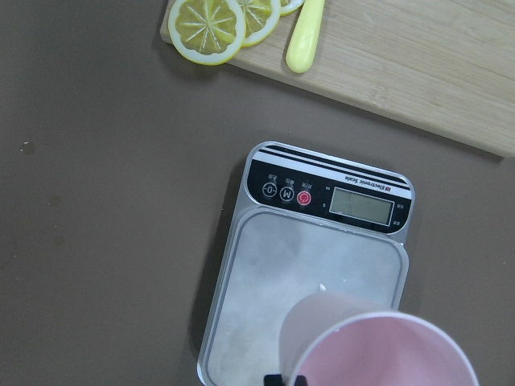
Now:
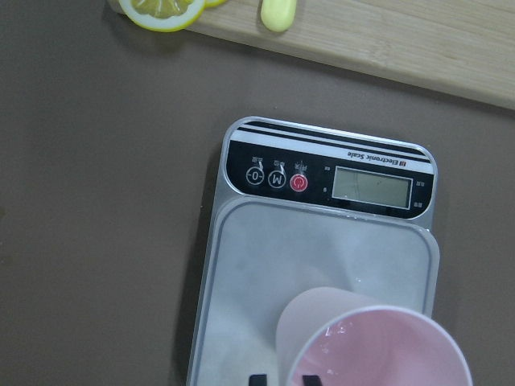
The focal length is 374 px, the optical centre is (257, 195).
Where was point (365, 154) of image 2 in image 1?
[359, 179]
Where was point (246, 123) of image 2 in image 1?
[266, 146]
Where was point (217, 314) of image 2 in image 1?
[232, 297]
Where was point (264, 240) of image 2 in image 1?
[273, 242]
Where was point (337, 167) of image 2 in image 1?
[335, 188]
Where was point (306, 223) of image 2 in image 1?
[308, 232]
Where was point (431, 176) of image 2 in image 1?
[409, 201]
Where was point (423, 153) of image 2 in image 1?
[405, 182]
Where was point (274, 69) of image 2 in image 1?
[291, 100]
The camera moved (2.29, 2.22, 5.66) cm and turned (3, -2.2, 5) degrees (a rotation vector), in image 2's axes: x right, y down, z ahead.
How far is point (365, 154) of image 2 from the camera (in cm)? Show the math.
Match in image 1: (359, 179)
Lens distortion: small
Without the rotation = (359, 179) rotated by (-3, 2.2, -5) degrees = (373, 189)
Disparity in y = 189 - 154 = 35 px
Pixels from centre = 189 - 195 = -6 px
Depth = (focal length × move down - pixels from centre × move ahead) / disparity = (374 × 2.22 - (-6) × 5.66) / 35 = (830.28 - (-33.96)) / 35 = 864.24 / 35 = 24.7 cm
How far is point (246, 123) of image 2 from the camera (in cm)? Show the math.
Match in image 1: (266, 146)
Lens distortion: small
Without the rotation = (266, 146) rotated by (-3, 2.2, -5) degrees = (277, 165)
Disparity in y = 165 - 123 = 42 px
Pixels from centre = 165 - 195 = -30 px
Depth = (focal length × move down - pixels from centre × move ahead) / disparity = (374 × 2.22 - (-30) × 5.66) / 42 = (830.28 - (-169.8)) / 42 = 1000.08 / 42 = 23.8 cm
